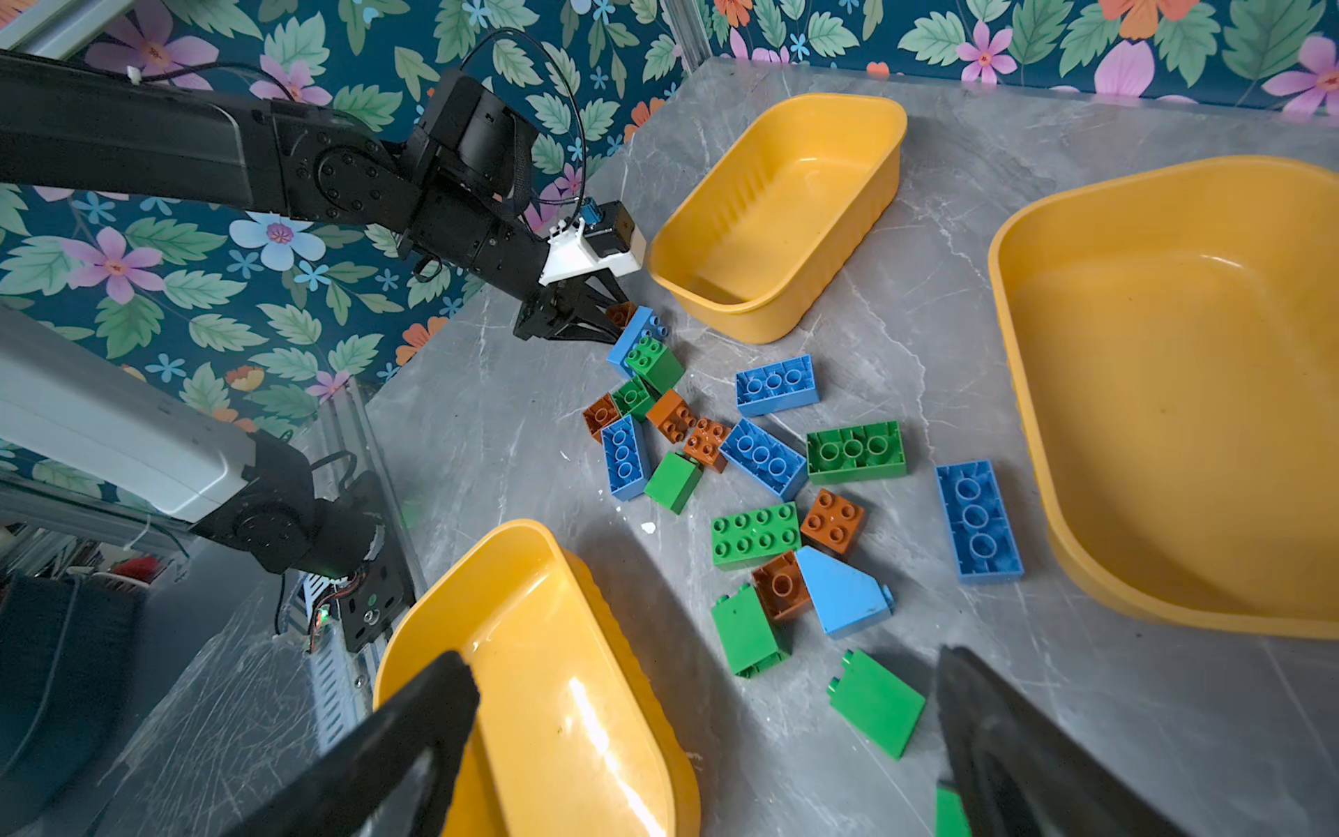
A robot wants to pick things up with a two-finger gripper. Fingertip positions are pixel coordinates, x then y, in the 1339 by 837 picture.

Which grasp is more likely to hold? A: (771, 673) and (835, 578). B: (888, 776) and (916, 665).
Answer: B

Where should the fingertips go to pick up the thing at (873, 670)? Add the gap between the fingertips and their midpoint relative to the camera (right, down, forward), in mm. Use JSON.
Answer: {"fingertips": [[854, 748], [900, 654]], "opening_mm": 53, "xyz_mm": [100, 156, 262]}

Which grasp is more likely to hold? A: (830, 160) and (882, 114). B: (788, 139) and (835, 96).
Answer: A

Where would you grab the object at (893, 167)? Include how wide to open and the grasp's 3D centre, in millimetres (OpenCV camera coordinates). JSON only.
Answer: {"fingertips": [[674, 333], [706, 293]], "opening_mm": 47, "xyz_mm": [-7, -78, 431]}

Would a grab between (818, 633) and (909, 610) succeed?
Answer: Yes

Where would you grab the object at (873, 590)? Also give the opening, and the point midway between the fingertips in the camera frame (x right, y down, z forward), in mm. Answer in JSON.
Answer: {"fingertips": [[790, 574], [907, 612]], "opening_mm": 72, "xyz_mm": [92, 111, 294]}

